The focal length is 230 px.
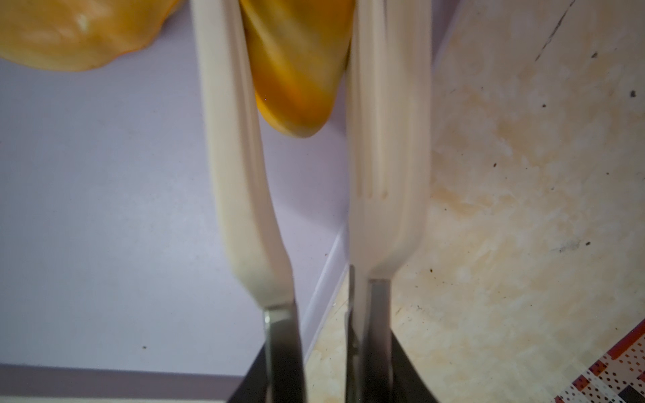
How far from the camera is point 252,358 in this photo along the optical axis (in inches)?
6.29

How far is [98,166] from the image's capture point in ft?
0.326

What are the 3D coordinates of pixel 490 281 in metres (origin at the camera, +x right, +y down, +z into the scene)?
(0.135, 0.066, 0.187)

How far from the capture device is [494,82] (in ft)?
0.416

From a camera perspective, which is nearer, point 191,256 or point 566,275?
point 191,256

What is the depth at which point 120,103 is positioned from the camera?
0.093m

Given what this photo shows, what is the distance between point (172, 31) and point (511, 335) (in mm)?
334

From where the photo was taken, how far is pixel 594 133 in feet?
0.502

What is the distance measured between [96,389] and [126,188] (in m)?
0.124

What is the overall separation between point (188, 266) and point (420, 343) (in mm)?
193

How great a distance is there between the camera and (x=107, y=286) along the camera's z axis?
12.0 centimetres

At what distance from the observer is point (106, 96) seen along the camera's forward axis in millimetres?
91

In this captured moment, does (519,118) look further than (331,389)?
No

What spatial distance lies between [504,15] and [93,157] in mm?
205

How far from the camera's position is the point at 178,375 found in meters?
0.152

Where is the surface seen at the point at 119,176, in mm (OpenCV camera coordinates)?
(-94, -9, 102)

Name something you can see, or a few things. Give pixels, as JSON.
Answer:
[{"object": "golden twisted pastry", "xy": [296, 70]}]

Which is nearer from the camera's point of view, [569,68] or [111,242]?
[111,242]
